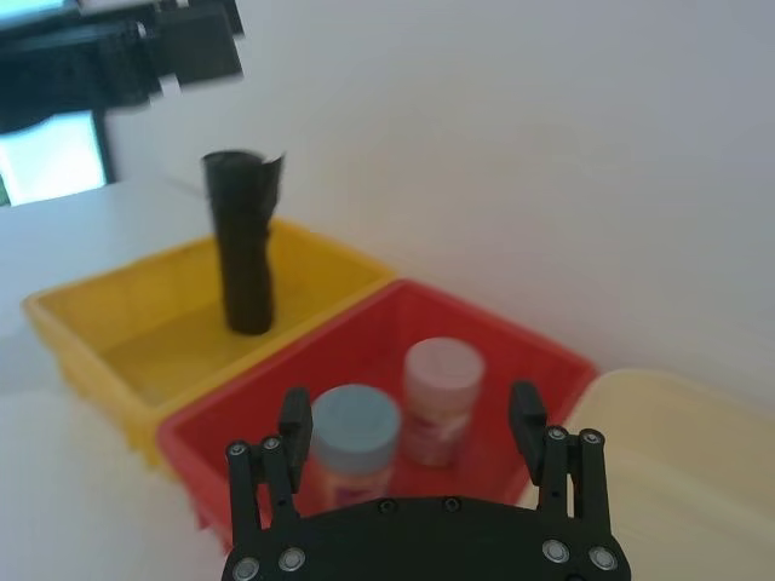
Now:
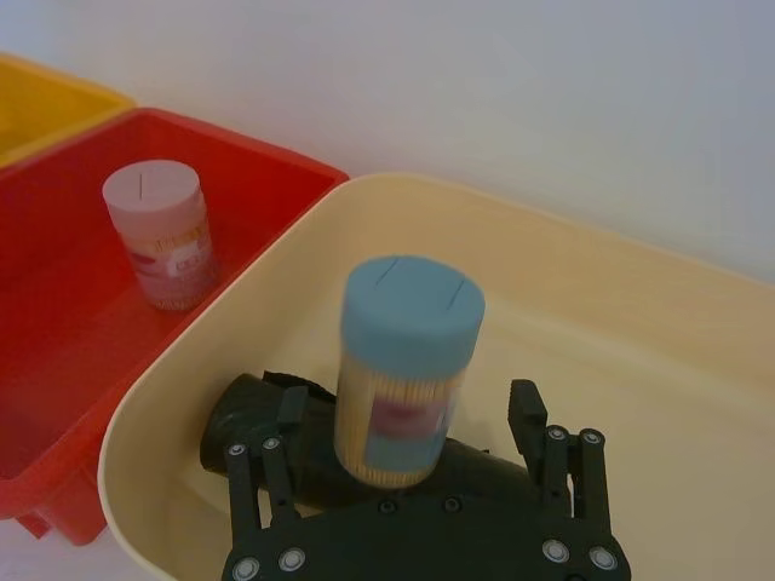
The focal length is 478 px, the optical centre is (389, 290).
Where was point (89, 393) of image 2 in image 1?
hidden
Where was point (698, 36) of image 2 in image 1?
out of view
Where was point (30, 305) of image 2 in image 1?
hidden
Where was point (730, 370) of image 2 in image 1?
out of view
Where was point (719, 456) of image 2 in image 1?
out of view
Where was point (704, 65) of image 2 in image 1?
out of view
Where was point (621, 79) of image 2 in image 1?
out of view
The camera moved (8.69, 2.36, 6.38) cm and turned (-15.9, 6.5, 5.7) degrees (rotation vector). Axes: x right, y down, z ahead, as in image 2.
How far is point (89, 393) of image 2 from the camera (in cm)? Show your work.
Same point in image 1: hidden, so can't triangulate
Depth by eye ~ 25.3 cm
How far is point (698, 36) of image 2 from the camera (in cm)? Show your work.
Same point in image 1: out of view, so can't triangulate
Depth by eye ~ 23.5 cm
